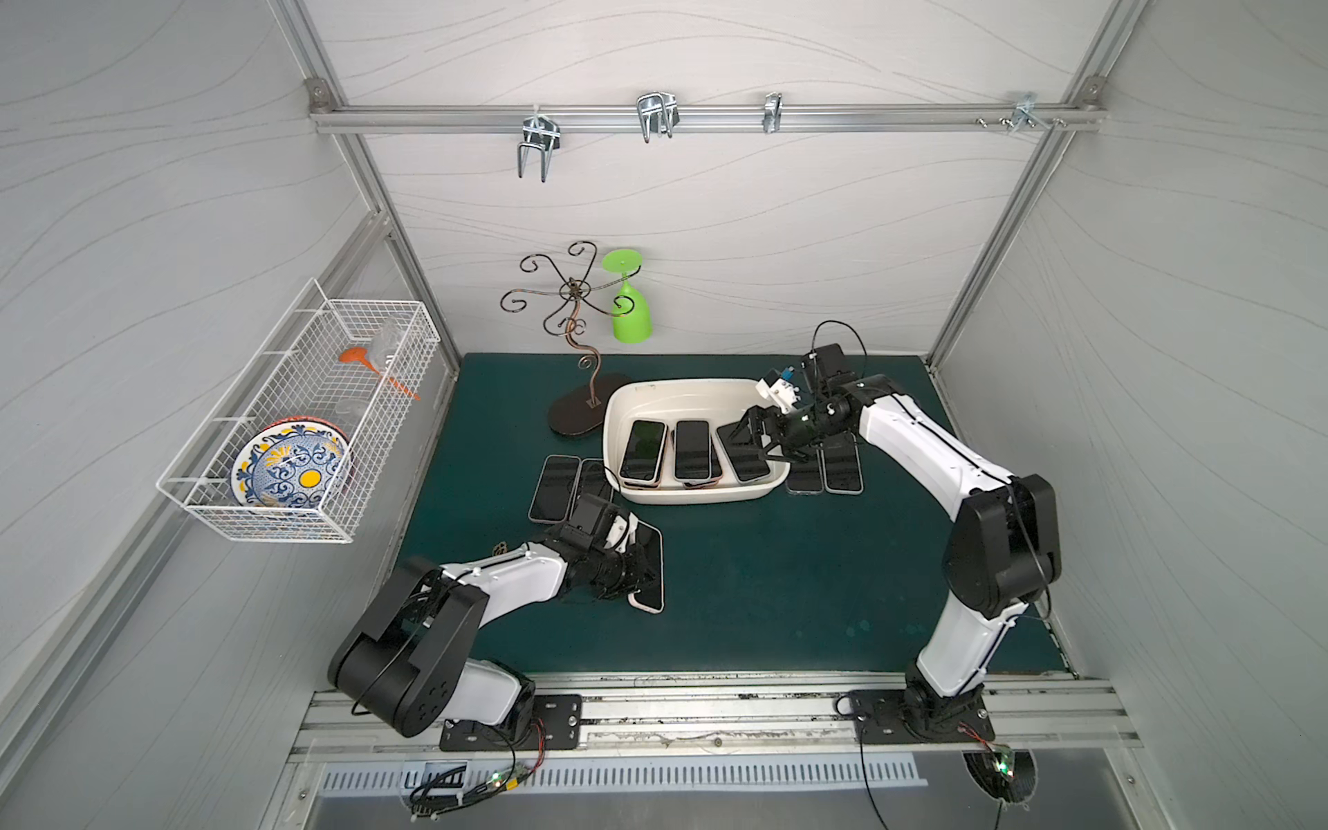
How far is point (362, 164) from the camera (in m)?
0.87
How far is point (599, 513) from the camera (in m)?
0.73
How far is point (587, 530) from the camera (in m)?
0.73
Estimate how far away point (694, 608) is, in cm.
85.9
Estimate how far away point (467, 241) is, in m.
1.01
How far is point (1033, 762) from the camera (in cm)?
72.1
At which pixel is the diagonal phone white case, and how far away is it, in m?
(842, 474), 1.008 m
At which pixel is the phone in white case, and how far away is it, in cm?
(798, 481), 101.2 cm
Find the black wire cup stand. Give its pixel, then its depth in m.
(579, 288), 0.917 m
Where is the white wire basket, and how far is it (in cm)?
(292, 446), 63.1 cm
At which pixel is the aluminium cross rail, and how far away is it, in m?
(327, 118), 0.788 m
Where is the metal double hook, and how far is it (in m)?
(537, 130), 0.799 m
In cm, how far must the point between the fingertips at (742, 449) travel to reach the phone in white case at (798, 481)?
20.6
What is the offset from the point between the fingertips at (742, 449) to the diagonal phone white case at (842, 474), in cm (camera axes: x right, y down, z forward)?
21.6, 6.1, 13.6
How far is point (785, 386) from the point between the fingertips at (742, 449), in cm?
13.1
